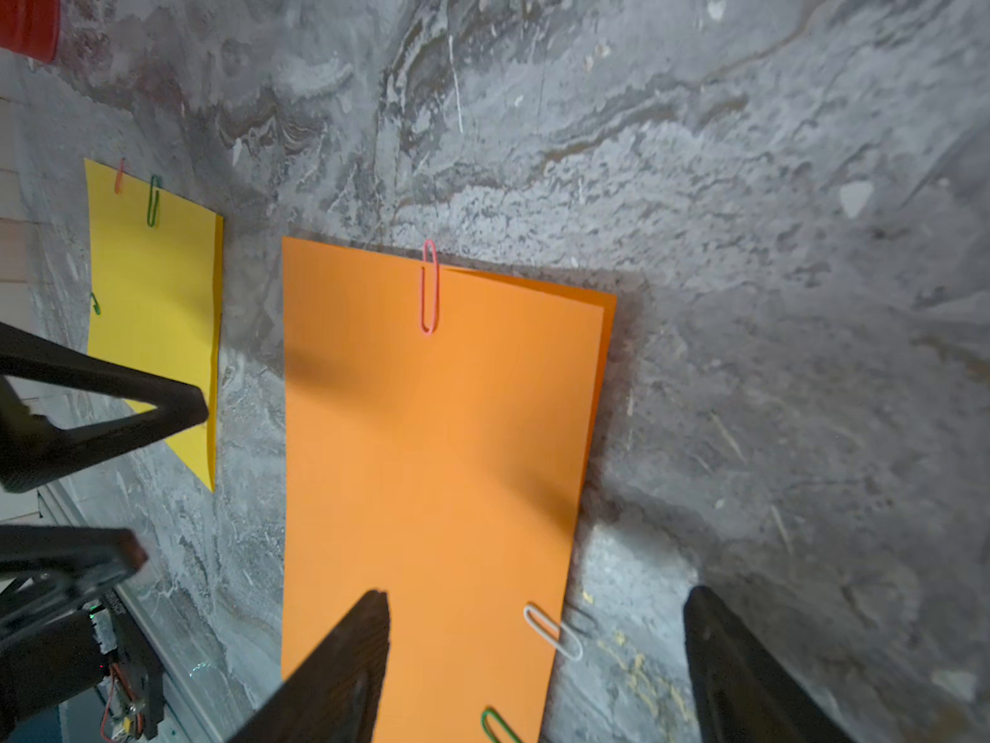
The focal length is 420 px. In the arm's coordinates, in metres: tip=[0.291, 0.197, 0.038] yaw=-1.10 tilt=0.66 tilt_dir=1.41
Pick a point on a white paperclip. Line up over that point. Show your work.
White paperclip: pixel (552, 631)
Going straight down, the gripper lands at: (594, 561)
Gap right in the picture: about -0.014 m
Gap up in the picture: about -0.025 m
Picture right, in the arm's axes = (cos(yaw), sin(yaw)) = (cos(-1.10), sin(-1.10)) = (0.454, -0.891)
Picture up, in the arm's axes = (-sin(yaw), cos(yaw)) = (0.891, 0.454)
Move = gap right * picture right + gap up * picture up = -0.014 * (0.454, -0.891) + (-0.025) * (0.891, 0.454) = (-0.029, 0.001) m
Target = tip + move = (0.291, 0.197) + (-0.029, 0.001) = (0.262, 0.198) m
Distance to move = sqrt((-0.029)^2 + 0.001^2) = 0.029 m
Lined up to begin with (within 0.02 m)? 0.029 >= 0.02, so no
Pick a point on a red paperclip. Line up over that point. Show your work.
Red paperclip: pixel (429, 287)
Going straight down, the gripper lands at: (594, 561)
Gap right in the picture: about -0.059 m
Gap up in the picture: about 0.072 m
Picture right, in the arm's axes = (cos(yaw), sin(yaw)) = (cos(-1.10), sin(-1.10)) = (0.454, -0.891)
Picture up, in the arm's axes = (-sin(yaw), cos(yaw)) = (0.891, 0.454)
Move = gap right * picture right + gap up * picture up = -0.059 * (0.454, -0.891) + 0.072 * (0.891, 0.454) = (0.037, 0.085) m
Target = tip + move = (0.291, 0.197) + (0.037, 0.085) = (0.328, 0.282) m
Distance to move = sqrt(0.037^2 + 0.085^2) = 0.093 m
Lined up to begin with (within 0.02 m)? 0.093 >= 0.02, so no
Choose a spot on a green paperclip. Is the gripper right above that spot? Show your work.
Green paperclip: pixel (153, 200)
Going straight down, the gripper lands at: (594, 561)
Gap right in the picture: about -0.286 m
Gap up in the picture: about 0.131 m
Picture right, in the arm's axes = (cos(yaw), sin(yaw)) = (cos(-1.10), sin(-1.10)) = (0.454, -0.891)
Picture up, in the arm's axes = (-sin(yaw), cos(yaw)) = (0.891, 0.454)
Move = gap right * picture right + gap up * picture up = -0.286 * (0.454, -0.891) + 0.131 * (0.891, 0.454) = (-0.013, 0.314) m
Target = tip + move = (0.291, 0.197) + (-0.013, 0.314) = (0.278, 0.511) m
Distance to move = sqrt((-0.013)^2 + 0.314^2) = 0.314 m
Lined up (within 0.02 m)? 0.314 >= 0.02, so no
